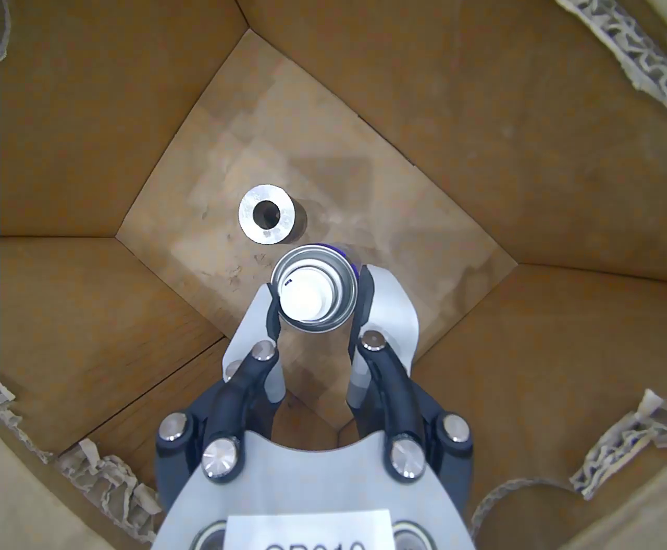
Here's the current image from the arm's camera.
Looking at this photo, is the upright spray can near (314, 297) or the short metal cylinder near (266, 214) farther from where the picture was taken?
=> The short metal cylinder.
